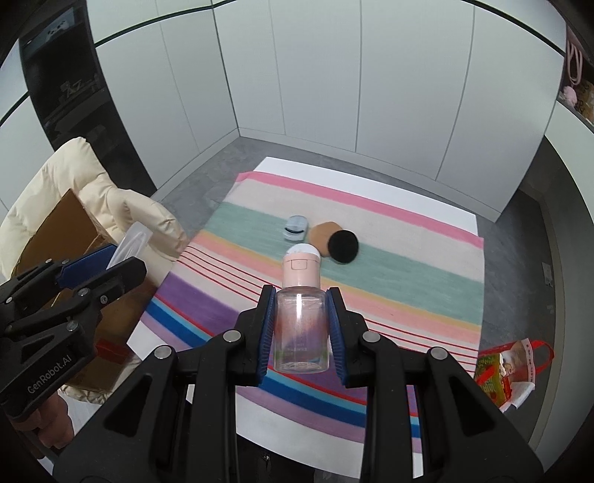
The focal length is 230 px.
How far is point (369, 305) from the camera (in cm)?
32.3
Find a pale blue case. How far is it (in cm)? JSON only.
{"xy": [295, 228], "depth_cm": 40.2}
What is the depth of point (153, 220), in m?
0.40
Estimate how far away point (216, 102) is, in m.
1.26
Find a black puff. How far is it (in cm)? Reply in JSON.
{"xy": [342, 246], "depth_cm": 36.2}
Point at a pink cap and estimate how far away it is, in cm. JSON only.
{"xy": [301, 271], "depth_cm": 11.4}
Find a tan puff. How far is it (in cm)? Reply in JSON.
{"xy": [323, 233], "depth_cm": 39.0}
